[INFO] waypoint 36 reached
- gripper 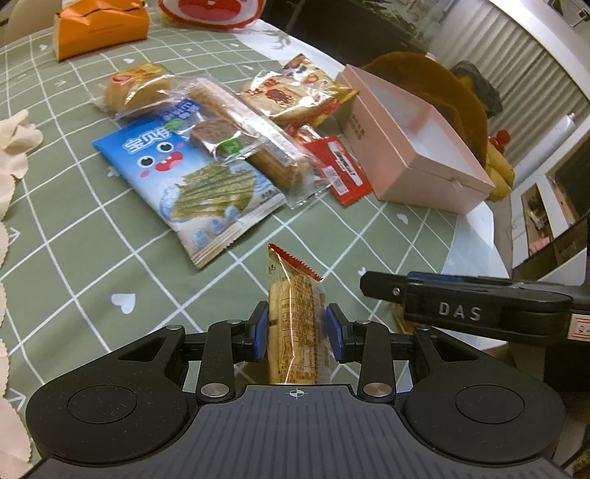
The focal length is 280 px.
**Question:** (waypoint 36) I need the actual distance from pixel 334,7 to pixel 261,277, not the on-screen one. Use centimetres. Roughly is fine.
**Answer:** 234 cm.

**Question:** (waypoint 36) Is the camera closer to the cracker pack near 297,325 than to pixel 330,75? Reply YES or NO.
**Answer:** YES.

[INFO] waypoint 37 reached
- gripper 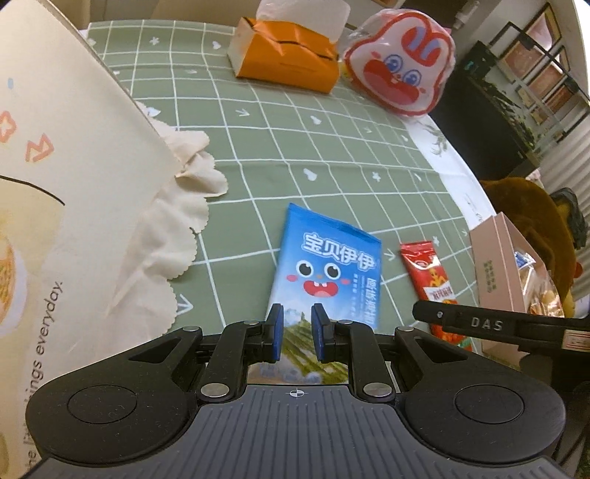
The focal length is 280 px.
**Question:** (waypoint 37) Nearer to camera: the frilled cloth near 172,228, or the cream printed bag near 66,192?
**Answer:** The cream printed bag.

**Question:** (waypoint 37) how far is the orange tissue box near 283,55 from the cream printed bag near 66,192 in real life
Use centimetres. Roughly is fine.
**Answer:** 32 cm.

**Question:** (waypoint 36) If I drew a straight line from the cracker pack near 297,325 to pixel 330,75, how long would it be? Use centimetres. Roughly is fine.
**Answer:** 48 cm.

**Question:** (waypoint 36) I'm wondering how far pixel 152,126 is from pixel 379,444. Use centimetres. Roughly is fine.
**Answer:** 25 cm.

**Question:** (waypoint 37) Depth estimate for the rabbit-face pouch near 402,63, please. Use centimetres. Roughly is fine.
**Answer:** 39 cm.

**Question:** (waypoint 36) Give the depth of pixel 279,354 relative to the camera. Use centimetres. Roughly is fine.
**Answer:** 12 cm.

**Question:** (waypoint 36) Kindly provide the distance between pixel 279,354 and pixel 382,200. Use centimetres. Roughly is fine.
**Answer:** 22 cm.

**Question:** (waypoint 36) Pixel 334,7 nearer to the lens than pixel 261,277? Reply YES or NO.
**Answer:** NO.

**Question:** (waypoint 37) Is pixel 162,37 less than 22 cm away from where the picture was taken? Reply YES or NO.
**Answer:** NO.

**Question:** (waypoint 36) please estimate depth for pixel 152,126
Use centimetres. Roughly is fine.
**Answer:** 20 cm.

